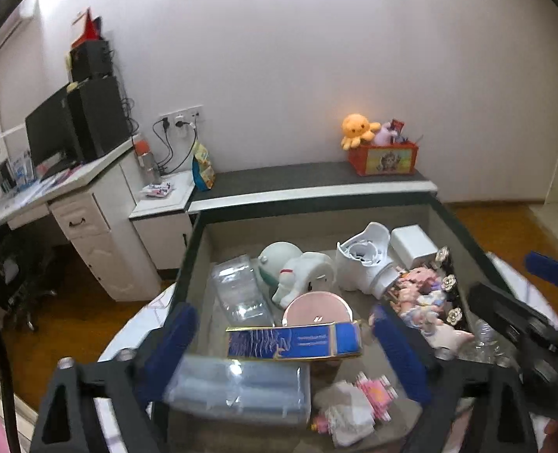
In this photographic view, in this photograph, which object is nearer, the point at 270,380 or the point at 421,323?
the point at 270,380

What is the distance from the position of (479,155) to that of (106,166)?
2.206m

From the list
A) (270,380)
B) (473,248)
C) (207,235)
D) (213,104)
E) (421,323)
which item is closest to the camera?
(270,380)

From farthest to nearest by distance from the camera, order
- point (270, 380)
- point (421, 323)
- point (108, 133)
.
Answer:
point (108, 133)
point (421, 323)
point (270, 380)

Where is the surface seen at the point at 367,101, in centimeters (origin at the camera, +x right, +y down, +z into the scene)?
(44.8, -64.5, 104.8)

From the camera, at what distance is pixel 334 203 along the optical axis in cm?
25.0

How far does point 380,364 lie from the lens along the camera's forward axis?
5.82 inches

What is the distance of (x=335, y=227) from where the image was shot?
0.857 feet

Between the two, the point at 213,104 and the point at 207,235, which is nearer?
the point at 207,235

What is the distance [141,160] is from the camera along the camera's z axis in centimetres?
101.3

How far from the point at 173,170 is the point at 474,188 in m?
2.073

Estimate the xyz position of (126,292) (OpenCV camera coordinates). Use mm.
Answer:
(-778, 324, 1007)

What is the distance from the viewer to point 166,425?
9.2 centimetres

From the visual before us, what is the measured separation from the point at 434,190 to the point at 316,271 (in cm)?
106.2

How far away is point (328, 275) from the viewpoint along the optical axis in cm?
17.7

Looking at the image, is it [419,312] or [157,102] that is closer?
[419,312]

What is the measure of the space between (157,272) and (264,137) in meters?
0.884

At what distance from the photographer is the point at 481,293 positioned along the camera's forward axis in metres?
0.094

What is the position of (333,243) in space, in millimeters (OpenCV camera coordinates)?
(60, 19, 262)

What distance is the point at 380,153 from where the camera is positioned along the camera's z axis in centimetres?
100.3

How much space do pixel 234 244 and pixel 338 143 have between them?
108.7 centimetres

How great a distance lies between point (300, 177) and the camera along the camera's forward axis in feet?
3.612

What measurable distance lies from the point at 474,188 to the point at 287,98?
151.1cm
